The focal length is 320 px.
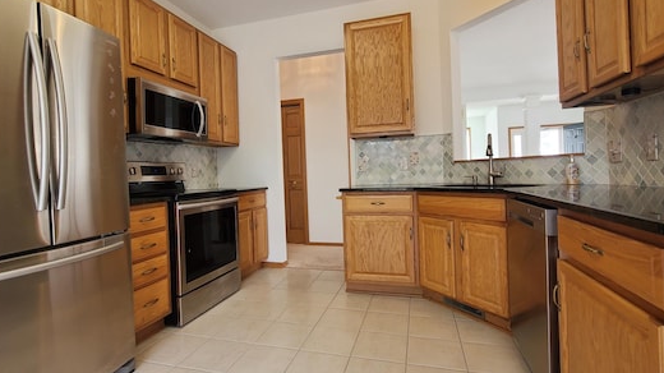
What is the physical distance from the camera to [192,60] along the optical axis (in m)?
2.92

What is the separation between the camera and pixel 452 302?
2436 mm

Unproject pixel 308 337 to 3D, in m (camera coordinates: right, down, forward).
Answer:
(-0.15, 0.95, 2.08)

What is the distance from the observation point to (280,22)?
3.46 meters

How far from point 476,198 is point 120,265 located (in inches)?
83.7

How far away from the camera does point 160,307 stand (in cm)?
215

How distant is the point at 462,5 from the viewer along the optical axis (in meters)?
2.74

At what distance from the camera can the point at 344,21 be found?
326cm

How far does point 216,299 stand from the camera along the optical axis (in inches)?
104

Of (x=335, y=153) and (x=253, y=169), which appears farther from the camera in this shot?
(x=335, y=153)

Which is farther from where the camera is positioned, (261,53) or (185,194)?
(261,53)

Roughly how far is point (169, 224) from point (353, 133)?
1.66 meters

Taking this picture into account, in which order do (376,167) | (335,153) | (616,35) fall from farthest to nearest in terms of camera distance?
(335,153) > (376,167) > (616,35)

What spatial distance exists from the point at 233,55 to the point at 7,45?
256cm

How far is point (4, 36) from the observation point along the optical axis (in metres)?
1.17

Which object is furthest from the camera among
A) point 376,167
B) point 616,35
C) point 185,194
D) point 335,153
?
point 335,153

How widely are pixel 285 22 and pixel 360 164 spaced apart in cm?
177

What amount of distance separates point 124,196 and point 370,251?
182 cm

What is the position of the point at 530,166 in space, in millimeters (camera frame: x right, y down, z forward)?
(1495, -154, 2447)

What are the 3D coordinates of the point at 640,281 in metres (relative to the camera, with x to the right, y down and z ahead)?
(0.76, 0.23, 0.82)

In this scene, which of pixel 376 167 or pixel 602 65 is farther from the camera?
pixel 376 167

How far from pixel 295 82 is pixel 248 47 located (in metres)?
1.35

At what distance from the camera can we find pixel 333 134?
473cm
